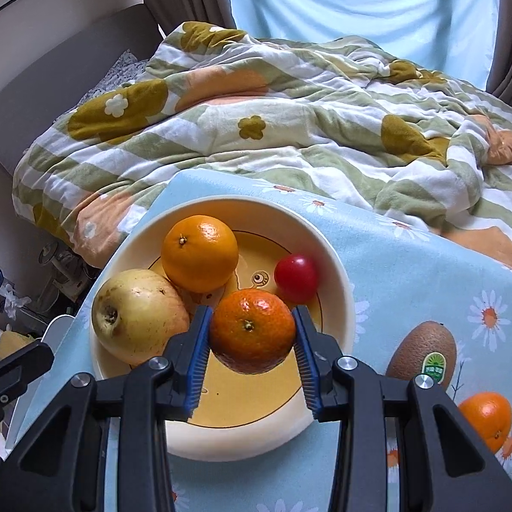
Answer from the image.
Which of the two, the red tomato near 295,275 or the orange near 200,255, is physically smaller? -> red tomato
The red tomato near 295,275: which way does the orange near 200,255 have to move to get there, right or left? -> right
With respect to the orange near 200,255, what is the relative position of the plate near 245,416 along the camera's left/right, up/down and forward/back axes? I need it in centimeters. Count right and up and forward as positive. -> (3.0, -11.1, -2.0)
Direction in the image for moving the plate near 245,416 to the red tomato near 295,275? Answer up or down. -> up
